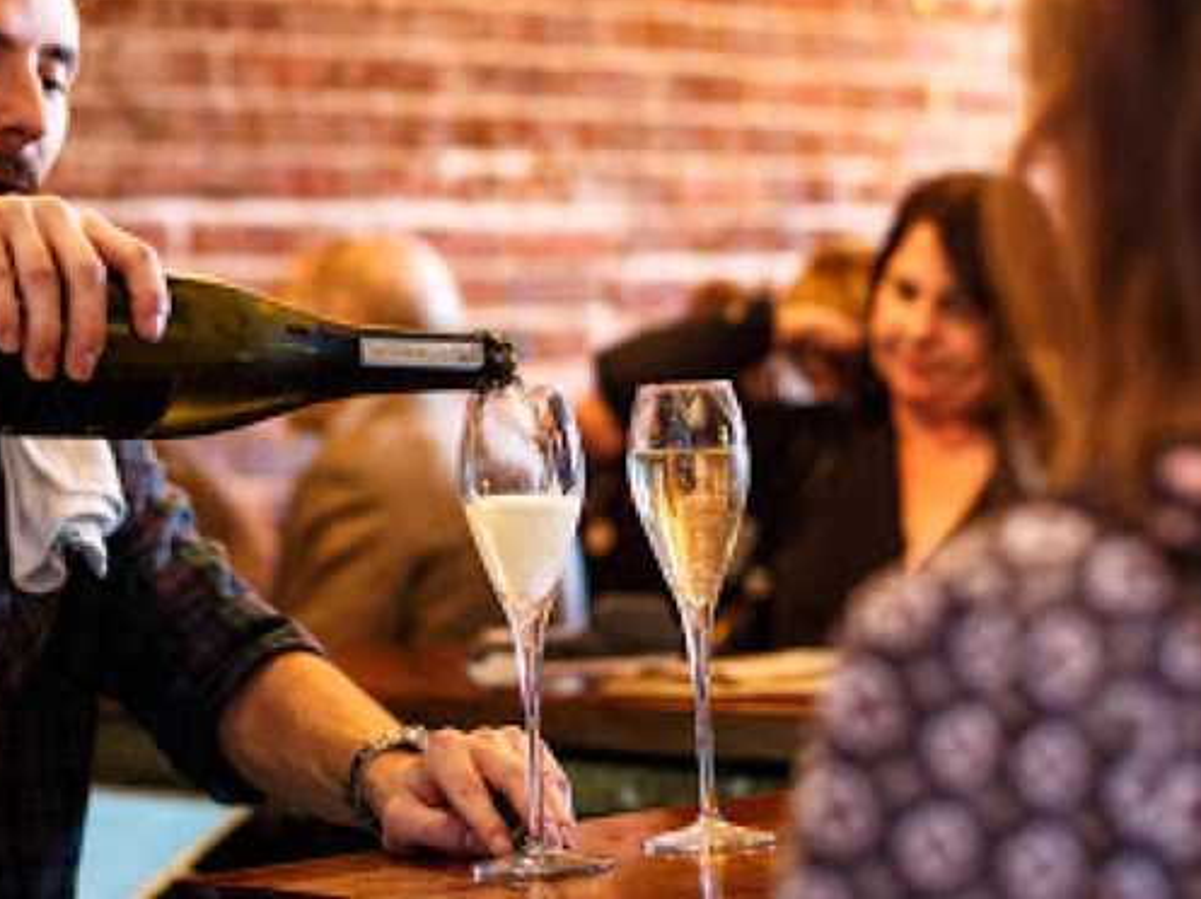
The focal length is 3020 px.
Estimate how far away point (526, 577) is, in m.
1.689
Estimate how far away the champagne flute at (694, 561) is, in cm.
176.6
